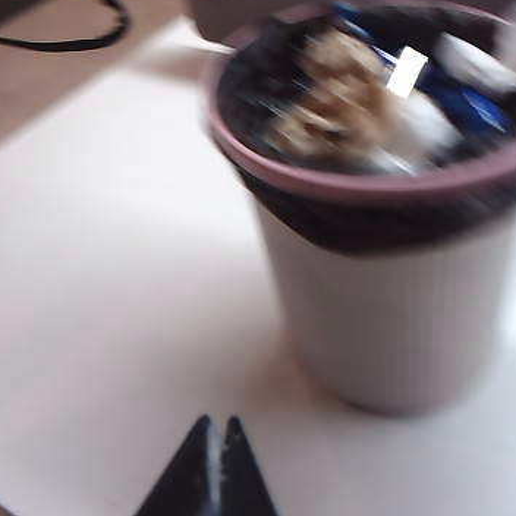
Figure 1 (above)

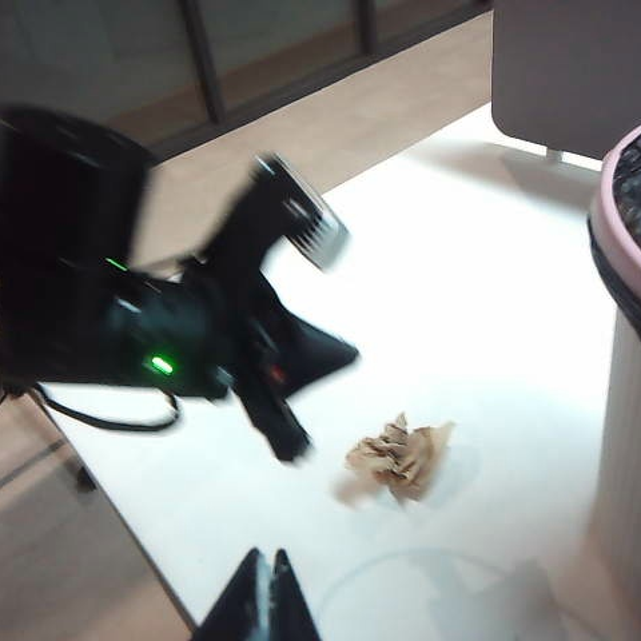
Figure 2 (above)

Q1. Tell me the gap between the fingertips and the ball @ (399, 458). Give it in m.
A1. 0.388 m

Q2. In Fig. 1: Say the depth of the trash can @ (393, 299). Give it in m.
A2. 0.448 m

